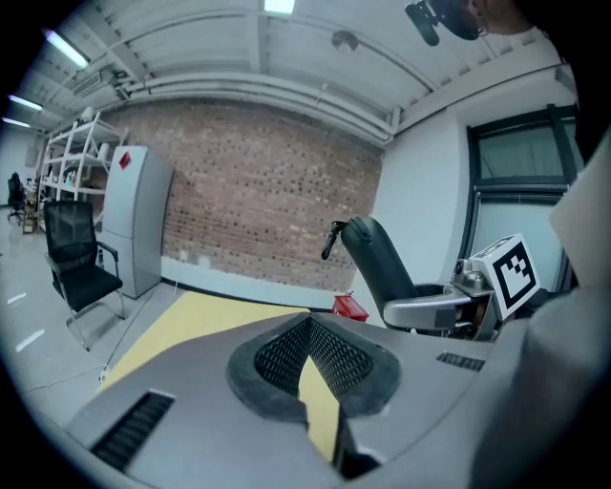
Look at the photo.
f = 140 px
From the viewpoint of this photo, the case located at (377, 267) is 0.16 metres away.
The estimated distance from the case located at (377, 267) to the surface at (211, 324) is 0.55 metres.
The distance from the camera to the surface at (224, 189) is 1.46 metres.
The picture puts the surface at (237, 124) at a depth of 1.34 metres.
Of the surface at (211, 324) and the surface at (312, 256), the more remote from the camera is the surface at (312, 256).
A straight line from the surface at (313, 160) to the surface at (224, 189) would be 1.10 metres long.
